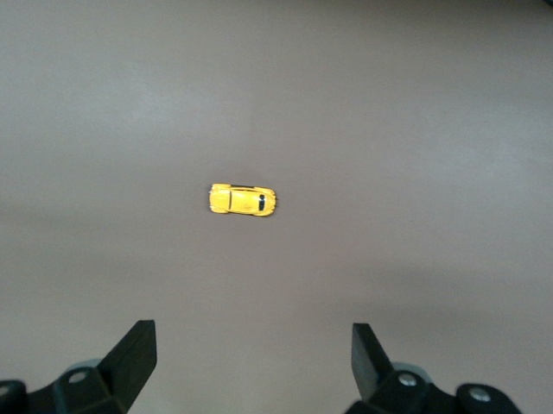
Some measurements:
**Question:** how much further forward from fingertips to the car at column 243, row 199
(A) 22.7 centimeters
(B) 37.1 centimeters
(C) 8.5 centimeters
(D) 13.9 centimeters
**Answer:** B

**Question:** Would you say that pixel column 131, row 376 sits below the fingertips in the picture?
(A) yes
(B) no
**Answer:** A

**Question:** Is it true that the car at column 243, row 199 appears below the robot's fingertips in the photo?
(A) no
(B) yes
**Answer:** A

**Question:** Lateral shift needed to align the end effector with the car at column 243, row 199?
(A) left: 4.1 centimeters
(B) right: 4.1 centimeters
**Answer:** A

